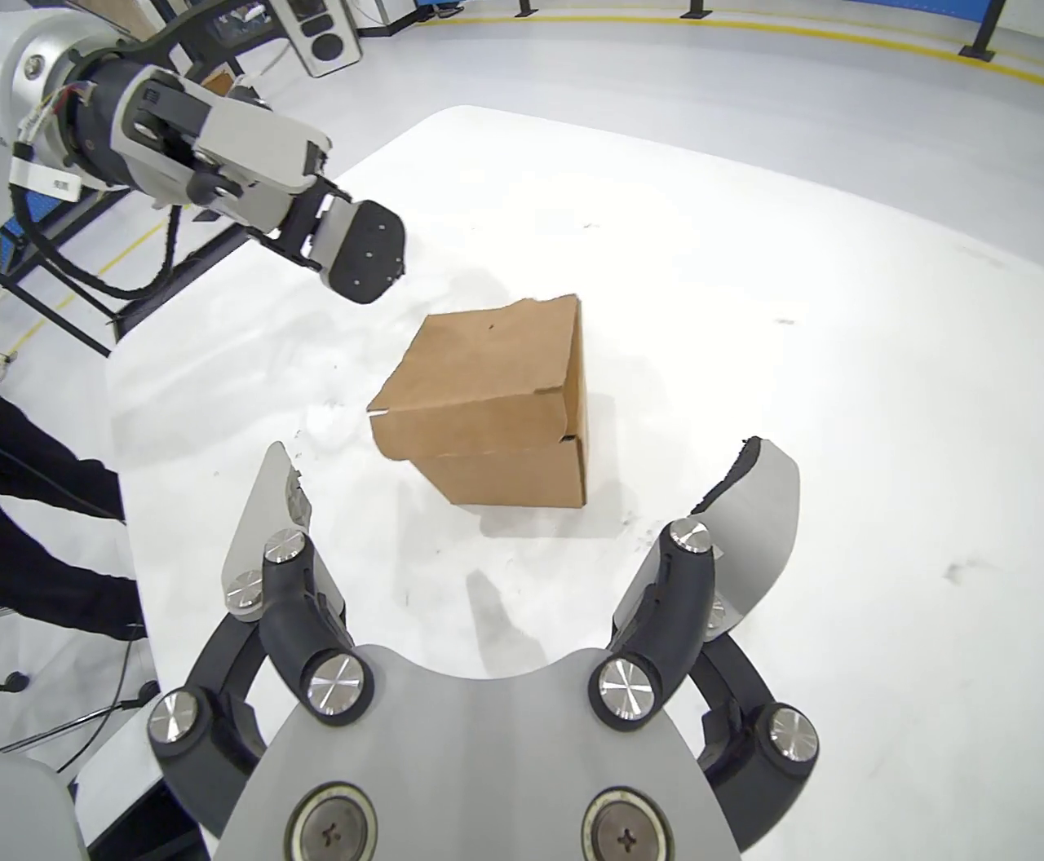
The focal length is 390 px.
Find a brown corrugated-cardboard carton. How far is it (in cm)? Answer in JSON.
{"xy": [484, 402], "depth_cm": 14.5}
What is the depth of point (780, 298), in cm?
25.0
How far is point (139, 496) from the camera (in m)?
0.33
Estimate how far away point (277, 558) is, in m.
0.08
